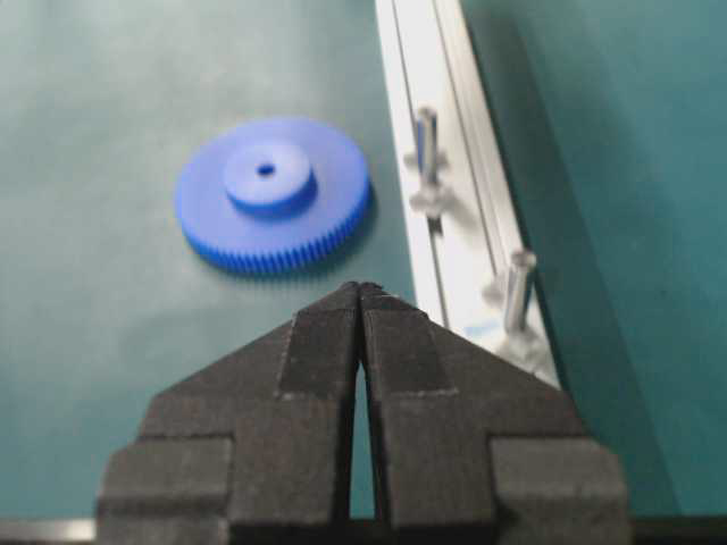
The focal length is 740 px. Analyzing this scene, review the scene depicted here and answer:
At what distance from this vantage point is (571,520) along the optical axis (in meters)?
0.077

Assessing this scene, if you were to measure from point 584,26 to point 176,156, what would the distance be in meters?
0.307

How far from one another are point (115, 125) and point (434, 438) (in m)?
0.493

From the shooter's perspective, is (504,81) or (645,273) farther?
(504,81)

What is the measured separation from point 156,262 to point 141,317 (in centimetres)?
4.0

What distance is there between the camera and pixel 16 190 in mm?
492

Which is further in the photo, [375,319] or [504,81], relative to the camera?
[504,81]

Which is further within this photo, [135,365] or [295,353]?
[135,365]

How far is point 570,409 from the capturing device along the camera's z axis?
91 millimetres

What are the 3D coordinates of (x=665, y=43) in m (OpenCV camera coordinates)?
(0.213, -0.167, 0.513)

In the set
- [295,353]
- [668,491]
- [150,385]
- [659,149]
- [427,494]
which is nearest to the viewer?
[427,494]

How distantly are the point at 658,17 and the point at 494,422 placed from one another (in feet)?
1.732

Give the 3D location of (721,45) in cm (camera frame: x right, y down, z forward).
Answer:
(24.8, -16.2, 50.3)

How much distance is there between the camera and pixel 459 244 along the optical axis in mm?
402

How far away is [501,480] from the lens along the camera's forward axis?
3.07 inches

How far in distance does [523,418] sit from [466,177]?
353 mm

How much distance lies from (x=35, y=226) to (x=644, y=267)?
36.9 cm

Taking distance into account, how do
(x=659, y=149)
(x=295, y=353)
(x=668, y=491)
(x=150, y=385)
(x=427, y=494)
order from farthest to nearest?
(x=659, y=149) > (x=150, y=385) > (x=668, y=491) > (x=295, y=353) > (x=427, y=494)

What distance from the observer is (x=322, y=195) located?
1.448 feet

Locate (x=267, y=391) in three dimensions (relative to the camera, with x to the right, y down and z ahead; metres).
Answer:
(-0.012, 0.014, 0.097)

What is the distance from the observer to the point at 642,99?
484 mm

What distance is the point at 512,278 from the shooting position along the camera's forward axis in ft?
1.048

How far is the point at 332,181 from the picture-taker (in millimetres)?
448
